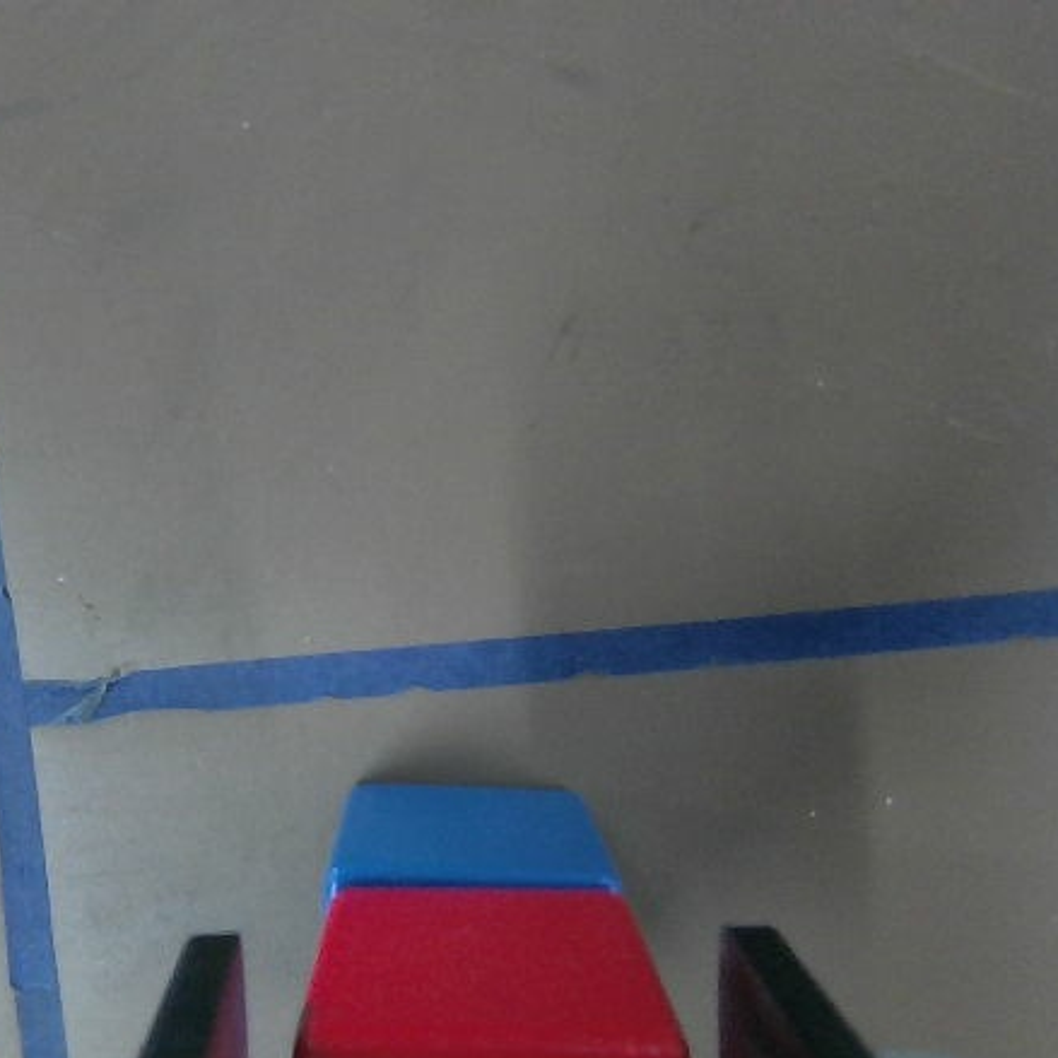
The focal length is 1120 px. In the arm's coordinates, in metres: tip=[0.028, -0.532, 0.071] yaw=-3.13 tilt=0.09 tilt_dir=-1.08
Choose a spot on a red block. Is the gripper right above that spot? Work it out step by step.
Red block: pixel (483, 1023)
Where the gripper would land: (477, 981)
Gap right in the image ≈ 0.001 m
Gap up in the image ≈ 0.001 m
Image right, in the arm's axes = (cos(yaw), sin(yaw)) = (cos(-3.13), sin(-3.13)) = (-1.000, -0.012)
Image up, in the arm's axes = (-sin(yaw), cos(yaw)) = (0.012, -1.000)
Move = gap right × image right + gap up × image up = 0.001 × (-1.000, -0.012) + 0.001 × (0.012, -1.000) = (-0.001, -0.001) m
Goal = tip + move = (0.028, -0.532) + (-0.001, -0.001) = (0.027, -0.533) m
Length of the move = √((-0.001)² + (-0.001)²) = 0.001 m
Lined up (within 0.02 m)? 0.001 < 0.02, so yes
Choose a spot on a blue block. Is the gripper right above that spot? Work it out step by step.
Blue block: pixel (408, 832)
Where the gripper would land: (477, 981)
Gap right in the image ≈ -0.011 m
Gap up in the image ≈ 0.010 m
Image right, in the arm's axes = (cos(yaw), sin(yaw)) = (cos(-3.13), sin(-3.13)) = (-1.000, -0.012)
Image up, in the arm's axes = (-sin(yaw), cos(yaw)) = (0.012, -1.000)
Move = gap right × image right + gap up × image up = -0.011 × (-1.000, -0.012) + 0.010 × (0.012, -1.000) = (0.011, -0.010) m
Goal = tip + move = (0.028, -0.532) + (0.011, -0.010) = (0.039, -0.542) m
Length of the move = √(0.011² + (-0.010)²) = 0.015 m
Lined up (within 0.02 m)? 0.015 < 0.02, so yes
